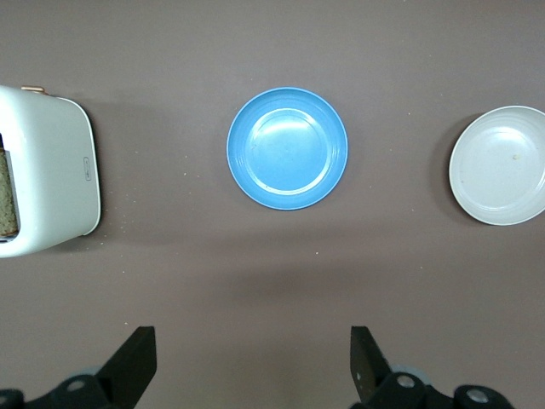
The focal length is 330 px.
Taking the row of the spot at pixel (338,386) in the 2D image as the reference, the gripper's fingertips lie above it.
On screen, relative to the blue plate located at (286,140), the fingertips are lower.
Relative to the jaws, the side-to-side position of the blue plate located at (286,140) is 0.029 meters to the right.
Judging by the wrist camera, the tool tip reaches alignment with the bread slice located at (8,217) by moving up.
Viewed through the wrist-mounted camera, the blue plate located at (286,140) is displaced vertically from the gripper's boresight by 0.142 meters up.
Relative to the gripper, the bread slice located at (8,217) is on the left.
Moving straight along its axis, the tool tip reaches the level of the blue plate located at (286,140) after 0.406 meters.
